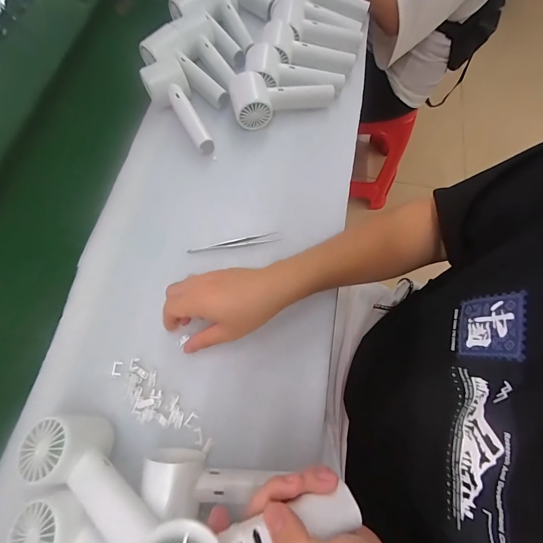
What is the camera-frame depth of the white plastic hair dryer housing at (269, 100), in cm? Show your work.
Edges: (235, 118), (333, 86)
Real size across the line of sight ~ 16.2 cm
Size in the image = sqrt((333 - 235)**2 + (118 - 86)**2) = 103 px
Focal length ~ 300 px
Distance from the camera = focal length * real size / size in the image = 300 * 16.2 / 103 = 47.2 cm
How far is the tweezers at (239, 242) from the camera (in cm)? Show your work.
Edges: (187, 252), (279, 235)
Real size across the line of sight ~ 12.6 cm
Size in the image = sqrt((279 - 187)**2 + (252 - 235)**2) = 94 px
Distance from the camera = focal length * real size / size in the image = 300 * 12.6 / 94 = 40.2 cm
